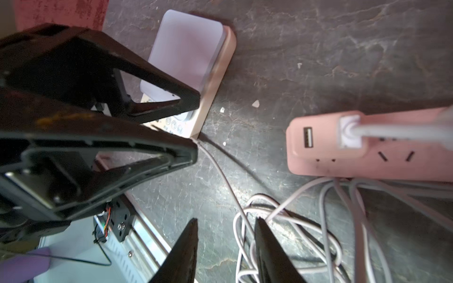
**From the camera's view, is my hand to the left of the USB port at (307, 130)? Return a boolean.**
true

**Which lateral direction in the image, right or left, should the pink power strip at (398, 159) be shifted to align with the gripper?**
left

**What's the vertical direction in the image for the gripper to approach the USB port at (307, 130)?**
up

